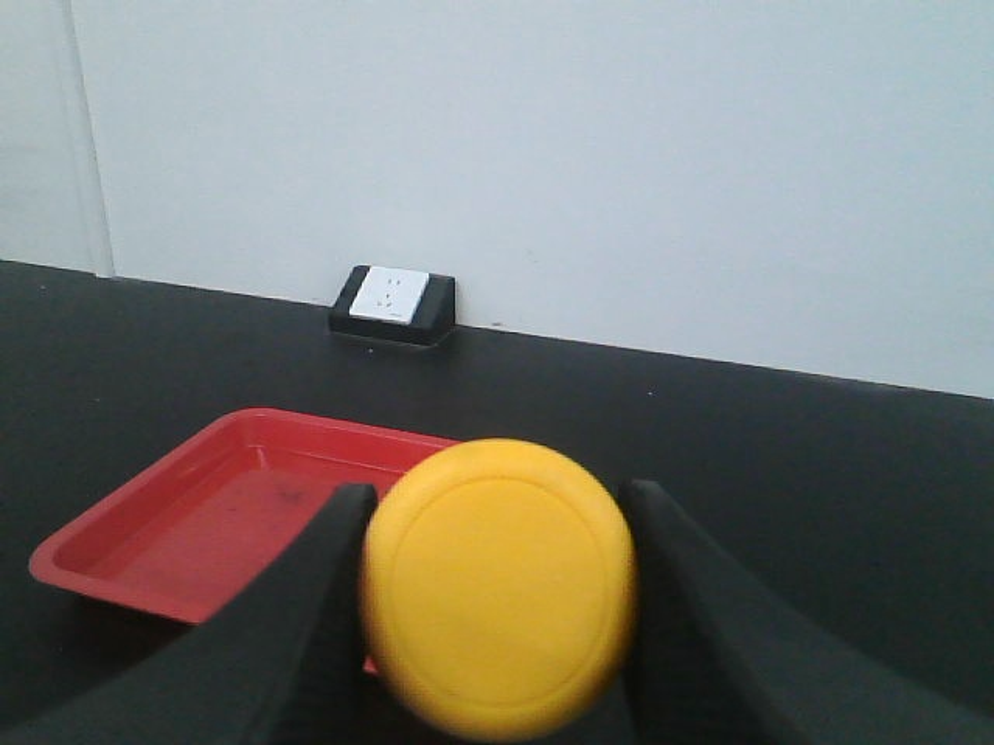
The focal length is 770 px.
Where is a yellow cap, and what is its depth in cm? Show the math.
Position in the image: (499, 562)
Endpoints: (362, 590), (634, 590)
Apparent span = 634 − 362 = 272 px
Actual span ≈ 3.6 cm
Depth = focal length × actual span / apparent span = 770 × 3.6 / 272 = 10.2 cm
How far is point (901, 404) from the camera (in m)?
0.86
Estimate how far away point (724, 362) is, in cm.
95.8
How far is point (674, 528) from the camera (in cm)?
9.9
